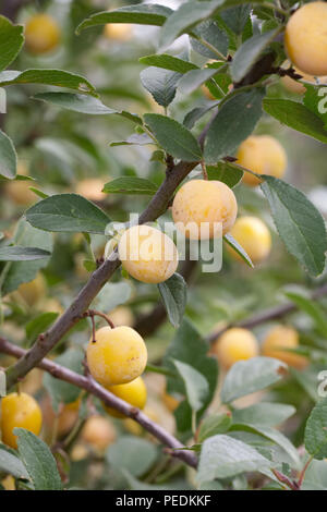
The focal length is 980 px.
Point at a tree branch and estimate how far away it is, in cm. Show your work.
Position in the image: (111, 266)
Edge pixels: (13, 384), (271, 53)
Apparent size = sqrt((271 - 13)^2 + (384 - 53)^2) = 420 px
Real size: about 18.2 cm
Distance from the camera = focal length * real size / apparent size = 980 * 18.2 / 420 = 42.5 cm
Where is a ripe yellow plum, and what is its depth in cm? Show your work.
Position in the image: (204, 209)
Edge pixels: (172, 212), (237, 205)
Apparent size = sqrt((237 - 172)^2 + (212 - 205)^2) = 65 px
Real size: about 2.6 cm
Distance from the camera = focal length * real size / apparent size = 980 * 2.6 / 65 = 39.2 cm
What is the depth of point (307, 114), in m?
0.420
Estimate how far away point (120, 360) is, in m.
0.430
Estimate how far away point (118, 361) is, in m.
0.430
